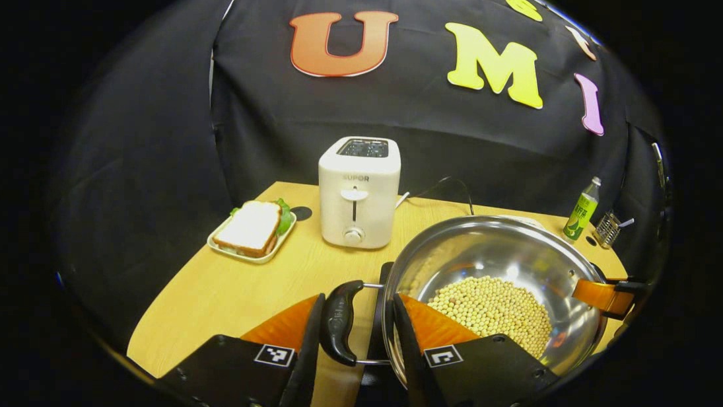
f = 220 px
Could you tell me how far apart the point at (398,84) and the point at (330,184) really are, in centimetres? The distance is about 39.7 cm.
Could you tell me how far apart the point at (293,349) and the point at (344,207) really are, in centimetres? The distance is about 24.0 cm.
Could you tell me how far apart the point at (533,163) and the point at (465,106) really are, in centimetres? The distance is about 31.4 cm.
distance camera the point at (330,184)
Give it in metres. The camera is 0.284 m from the point at (330,184).
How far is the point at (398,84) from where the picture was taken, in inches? Close to 18.4 in.
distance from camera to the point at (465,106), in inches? Maybe 18.6 in.
